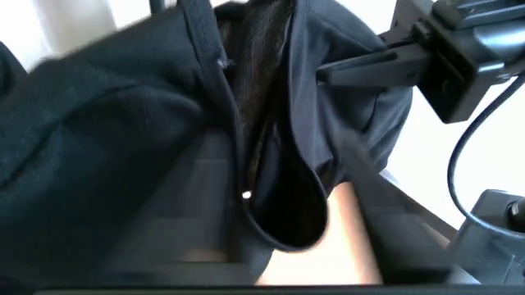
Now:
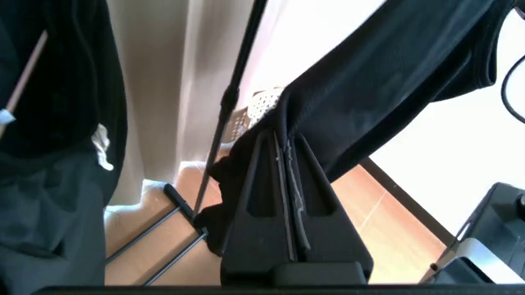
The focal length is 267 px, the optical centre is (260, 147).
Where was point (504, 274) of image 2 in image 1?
out of view
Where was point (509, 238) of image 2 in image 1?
[498, 259]
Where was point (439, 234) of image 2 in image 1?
hidden
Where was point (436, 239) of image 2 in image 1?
hidden
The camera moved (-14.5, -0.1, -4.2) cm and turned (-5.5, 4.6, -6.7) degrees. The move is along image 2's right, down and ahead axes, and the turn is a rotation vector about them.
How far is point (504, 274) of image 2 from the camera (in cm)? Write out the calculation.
In image 1: out of view, so can't triangulate
Depth ≈ 41.8 cm
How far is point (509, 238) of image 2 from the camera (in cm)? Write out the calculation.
In image 1: (498, 259)
Lens distortion: small
Corrected for the turn = (498, 259) rotated by (5.5, -4.6, 6.7) degrees = (443, 247)
Parallax in x = 443 - 509 = -66 px
Pixels from centre = 443 - 260 = 183 px
Depth = (focal length · move right - pixels from centre · move ahead) / parallax = (267 · (-14.5) - 183 · (-4.2)) / (-66) = (-3871.5 - (-768.6)) / (-66) = -3102.9 / (-66) = 47.0 cm
